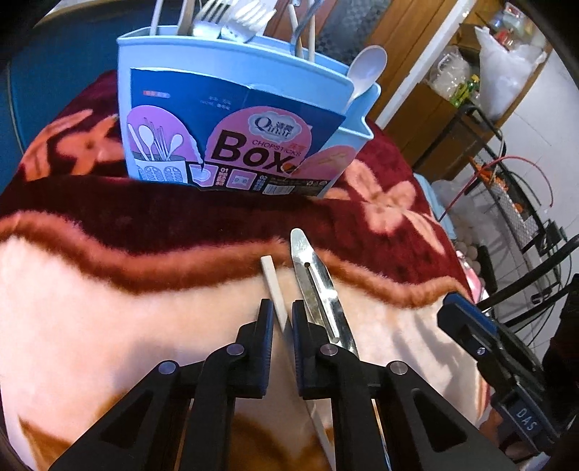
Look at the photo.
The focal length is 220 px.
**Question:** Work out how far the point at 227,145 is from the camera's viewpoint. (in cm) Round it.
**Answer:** Roughly 12 cm.

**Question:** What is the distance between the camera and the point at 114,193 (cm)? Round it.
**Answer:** Roughly 12 cm.

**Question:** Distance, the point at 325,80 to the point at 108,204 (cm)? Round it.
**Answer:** Roughly 16 cm.

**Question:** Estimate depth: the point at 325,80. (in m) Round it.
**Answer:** Roughly 0.10 m.

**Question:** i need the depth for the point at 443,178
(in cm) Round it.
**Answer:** Roughly 57 cm.

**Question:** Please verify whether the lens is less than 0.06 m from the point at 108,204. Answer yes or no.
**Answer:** No.

